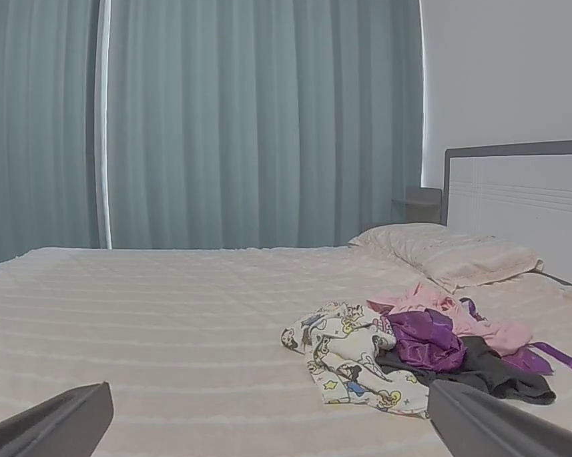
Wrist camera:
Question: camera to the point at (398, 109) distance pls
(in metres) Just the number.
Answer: 1.87

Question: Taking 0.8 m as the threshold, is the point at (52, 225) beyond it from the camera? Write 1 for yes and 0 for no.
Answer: 1

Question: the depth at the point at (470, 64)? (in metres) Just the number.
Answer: 1.37

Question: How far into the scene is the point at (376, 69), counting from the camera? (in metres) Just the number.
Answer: 1.81

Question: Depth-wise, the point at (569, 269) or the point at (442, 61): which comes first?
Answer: point at (569, 269)

